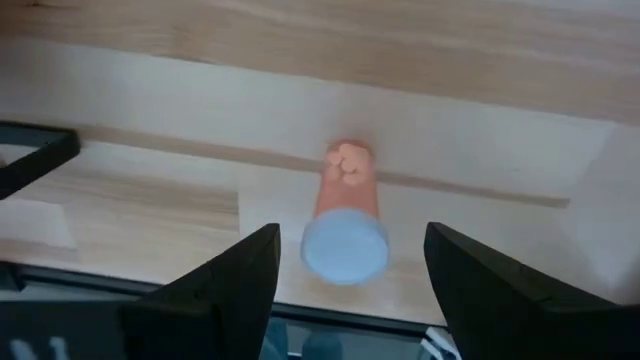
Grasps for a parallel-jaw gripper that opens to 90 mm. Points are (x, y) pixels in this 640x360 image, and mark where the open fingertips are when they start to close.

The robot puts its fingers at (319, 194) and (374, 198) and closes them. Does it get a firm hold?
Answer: No

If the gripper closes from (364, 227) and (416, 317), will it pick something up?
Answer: No

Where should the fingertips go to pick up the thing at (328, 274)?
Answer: [[282, 194], [412, 198]]

